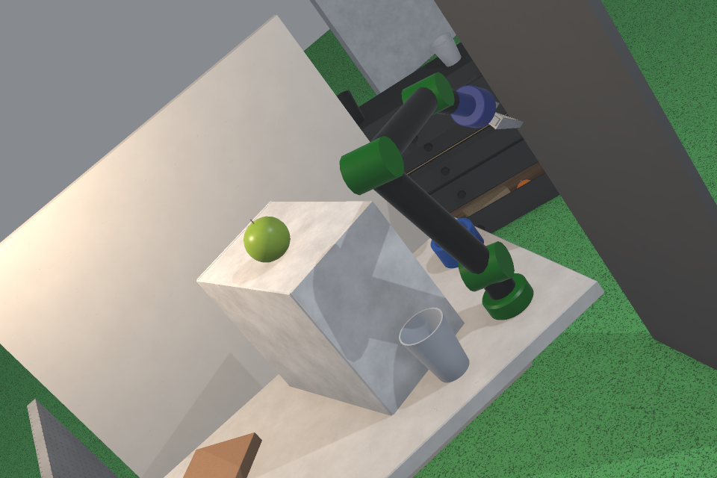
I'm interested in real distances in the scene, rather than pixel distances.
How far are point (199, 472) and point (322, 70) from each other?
4124 mm

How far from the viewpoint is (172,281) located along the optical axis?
7.231 feet

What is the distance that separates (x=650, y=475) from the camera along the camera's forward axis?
6.908 feet

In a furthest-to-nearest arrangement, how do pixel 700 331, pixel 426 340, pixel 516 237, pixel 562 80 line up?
1. pixel 516 237
2. pixel 700 331
3. pixel 562 80
4. pixel 426 340

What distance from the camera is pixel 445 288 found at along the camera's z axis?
6.310 feet

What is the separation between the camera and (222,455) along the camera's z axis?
1.89 meters

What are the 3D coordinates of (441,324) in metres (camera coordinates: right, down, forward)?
(0.135, 0.139, 1.638)

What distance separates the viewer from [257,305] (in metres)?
1.74

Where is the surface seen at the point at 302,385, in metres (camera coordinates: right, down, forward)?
(-0.106, 0.280, 1.927)

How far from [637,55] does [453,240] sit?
224.0cm

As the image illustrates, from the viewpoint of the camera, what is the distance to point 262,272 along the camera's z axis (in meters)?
1.72

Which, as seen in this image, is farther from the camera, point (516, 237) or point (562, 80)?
point (516, 237)

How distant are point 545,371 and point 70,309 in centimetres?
118.0

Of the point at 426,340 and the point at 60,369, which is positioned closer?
the point at 426,340

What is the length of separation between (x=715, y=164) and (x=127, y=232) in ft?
5.37

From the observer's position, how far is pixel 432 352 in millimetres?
1643

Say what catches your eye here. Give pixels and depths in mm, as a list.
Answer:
- cup [436, 346]: 1639 mm

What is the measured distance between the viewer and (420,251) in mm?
2094
